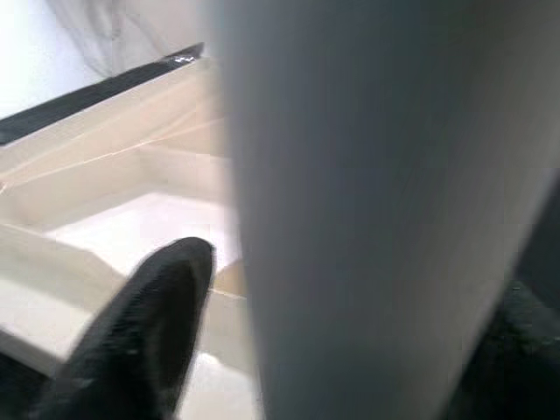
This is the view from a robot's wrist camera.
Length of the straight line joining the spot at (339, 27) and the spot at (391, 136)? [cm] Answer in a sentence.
The distance separating the spot at (339, 27) and the spot at (391, 136) is roughly 1.5 centimetres.
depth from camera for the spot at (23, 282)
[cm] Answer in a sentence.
The spot at (23, 282) sits 22.8 centimetres from the camera.
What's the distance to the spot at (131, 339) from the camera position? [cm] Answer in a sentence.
The range from the camera to the spot at (131, 339) is 6.1 centimetres.
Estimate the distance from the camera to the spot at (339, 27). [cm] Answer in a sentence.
The distance between the lens and the spot at (339, 27) is 4.4 centimetres.
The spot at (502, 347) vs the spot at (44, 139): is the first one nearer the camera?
Yes
